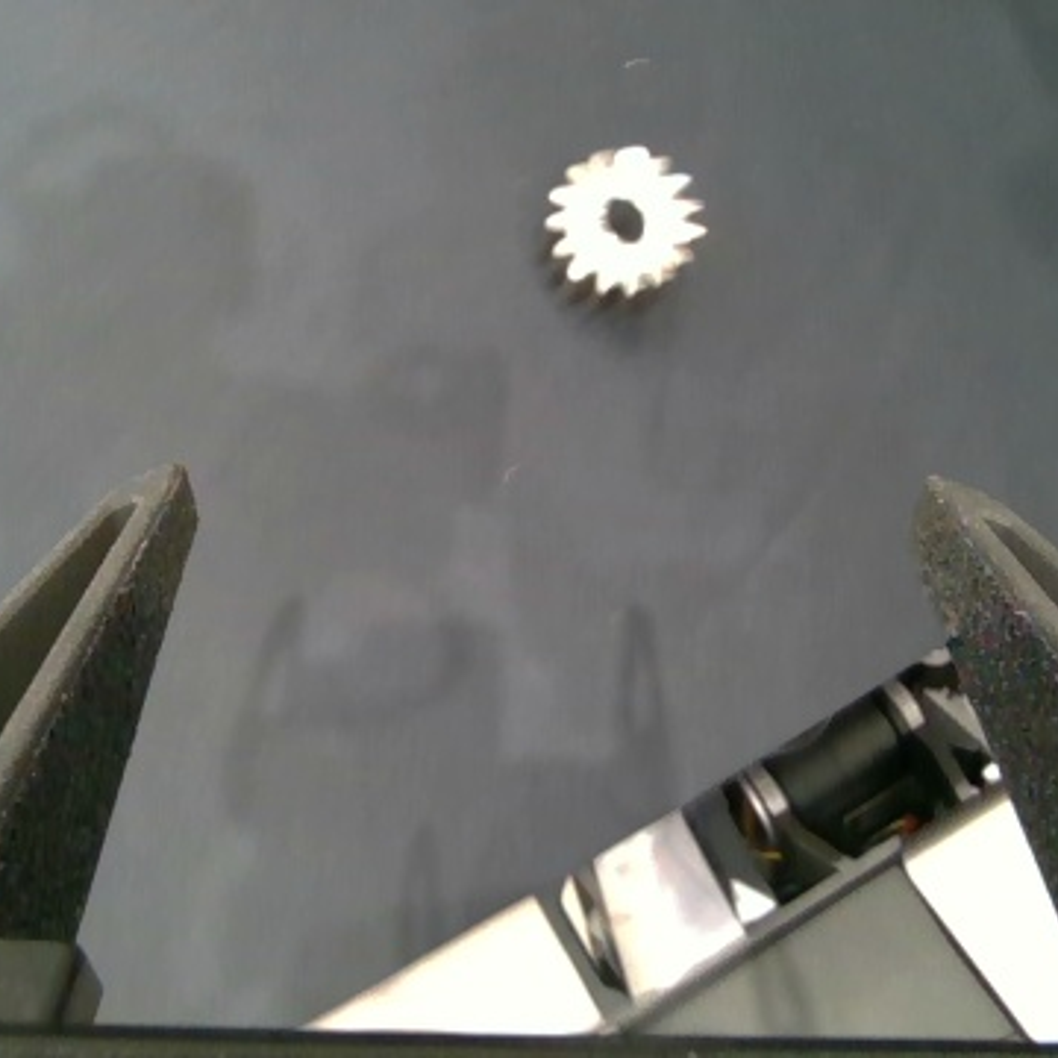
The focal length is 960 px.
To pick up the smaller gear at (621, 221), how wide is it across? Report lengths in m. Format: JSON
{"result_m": 0.042}
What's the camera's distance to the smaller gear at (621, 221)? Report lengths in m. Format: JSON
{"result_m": 0.282}
